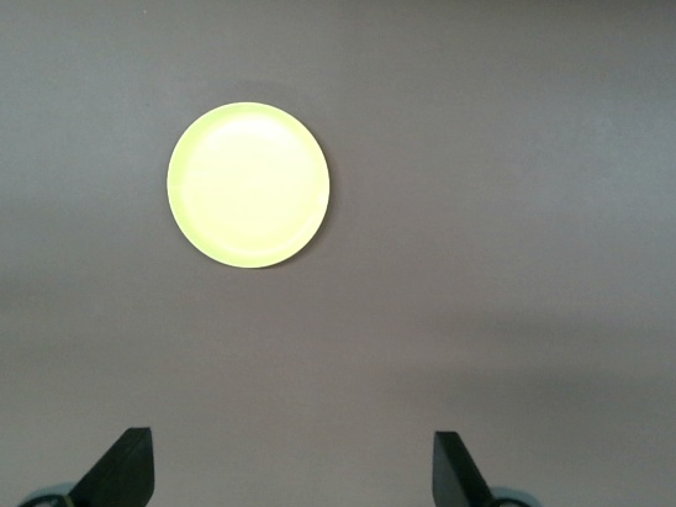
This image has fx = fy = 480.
Distance between the yellow plate near (248, 185) and point (174, 346) please
[cm]
=> 21.5 cm
What's the camera's distance to the yellow plate near (248, 185) in cm?
=> 55.4 cm
What's the straight distance from point (491, 85) over to point (105, 157) in cm?
=> 45.2 cm
